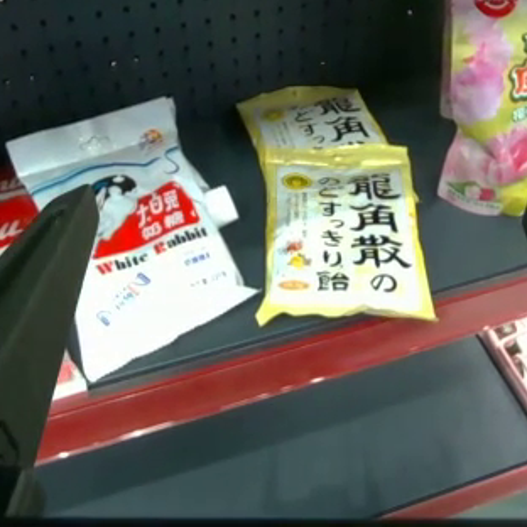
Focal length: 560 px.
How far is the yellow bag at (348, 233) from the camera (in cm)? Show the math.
Real size: about 12.2 cm
Edges: (267, 237), (416, 231)
Apparent size = sqrt((416 - 267)^2 + (237 - 231)^2) = 149 px
Distance = focal length * real size / apparent size = 560 * 12.2 / 149 = 45.9 cm
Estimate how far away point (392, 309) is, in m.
0.41
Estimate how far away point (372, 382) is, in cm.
81.5
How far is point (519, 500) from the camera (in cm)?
81.6
